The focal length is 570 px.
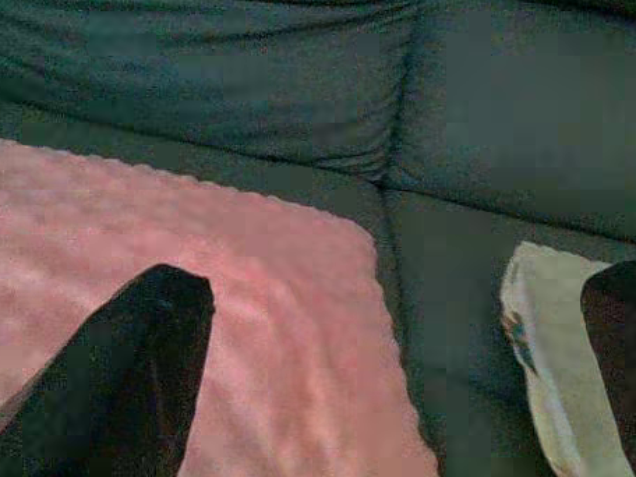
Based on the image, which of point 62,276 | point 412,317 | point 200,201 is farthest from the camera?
point 412,317

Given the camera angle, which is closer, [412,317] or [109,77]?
[412,317]

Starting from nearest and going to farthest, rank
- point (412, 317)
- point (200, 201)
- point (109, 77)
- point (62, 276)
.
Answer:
point (62, 276) < point (200, 201) < point (412, 317) < point (109, 77)

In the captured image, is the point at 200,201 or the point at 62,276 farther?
the point at 200,201

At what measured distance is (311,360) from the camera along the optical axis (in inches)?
9.30

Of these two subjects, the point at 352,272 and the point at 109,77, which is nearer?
the point at 352,272

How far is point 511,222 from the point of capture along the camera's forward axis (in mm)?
599

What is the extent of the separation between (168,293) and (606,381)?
74 mm

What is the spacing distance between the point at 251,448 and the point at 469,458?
0.533ft

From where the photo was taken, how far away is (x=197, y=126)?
55.9cm

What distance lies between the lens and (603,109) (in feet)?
1.899

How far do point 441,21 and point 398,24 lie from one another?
0.150 feet

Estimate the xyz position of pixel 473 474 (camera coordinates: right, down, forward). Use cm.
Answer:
(8.7, 13.2, 30.6)

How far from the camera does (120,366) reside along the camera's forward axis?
0.067 metres

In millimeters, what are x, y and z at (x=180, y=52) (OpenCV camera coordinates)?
(-126, -171, 533)

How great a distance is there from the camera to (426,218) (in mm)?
565

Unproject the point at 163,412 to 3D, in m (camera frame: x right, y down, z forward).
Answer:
(-0.021, 0.023, 0.077)

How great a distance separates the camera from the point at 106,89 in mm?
540

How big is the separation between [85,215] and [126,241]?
0.026 meters

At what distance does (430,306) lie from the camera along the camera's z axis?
0.452 metres

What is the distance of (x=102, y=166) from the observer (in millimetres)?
327

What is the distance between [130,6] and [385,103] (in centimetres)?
25.6

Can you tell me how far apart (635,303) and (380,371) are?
183mm
